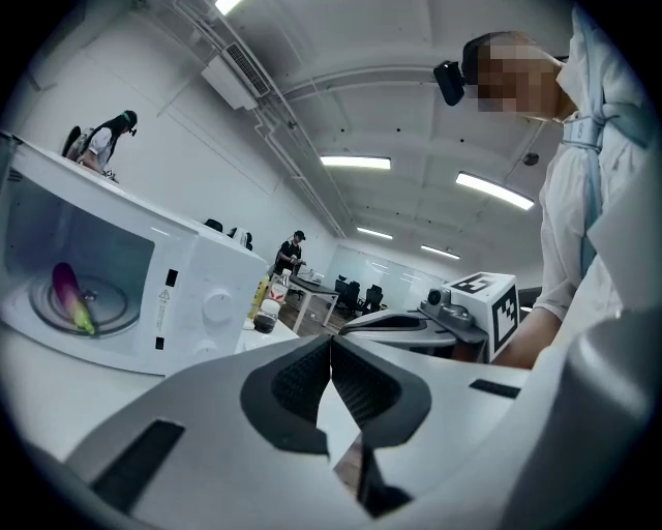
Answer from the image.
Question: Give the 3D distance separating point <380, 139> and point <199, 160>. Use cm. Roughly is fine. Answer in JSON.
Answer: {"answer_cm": 305}

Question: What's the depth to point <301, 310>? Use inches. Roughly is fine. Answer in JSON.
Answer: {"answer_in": 81}

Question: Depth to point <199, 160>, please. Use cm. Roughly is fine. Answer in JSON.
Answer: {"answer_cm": 170}

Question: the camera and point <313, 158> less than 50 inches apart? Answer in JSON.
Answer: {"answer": false}

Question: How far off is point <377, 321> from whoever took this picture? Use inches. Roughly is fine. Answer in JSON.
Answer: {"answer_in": 7}

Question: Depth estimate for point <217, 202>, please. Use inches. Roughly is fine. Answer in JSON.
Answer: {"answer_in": 88}

